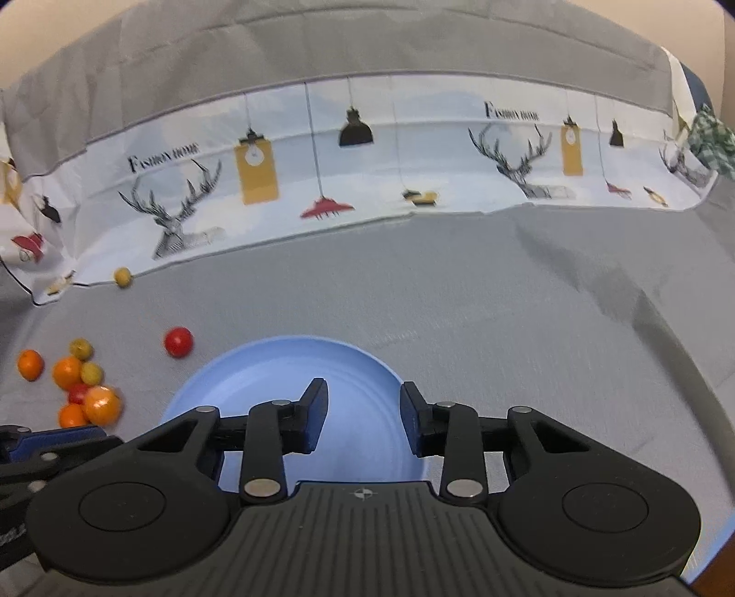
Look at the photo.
[INFO] far object point (282, 301) vs point (255, 74): Point (255, 74).
[INFO] point (154, 282) camera distance: 16 inches.
[INFO] point (282, 301) distance from point (230, 410): 6 inches.
[INFO] estimated 3D distance, point (154, 282) to point (207, 443): 17 inches.
[INFO] depth order point (207, 443) vs point (230, 410) - farther: Point (230, 410).
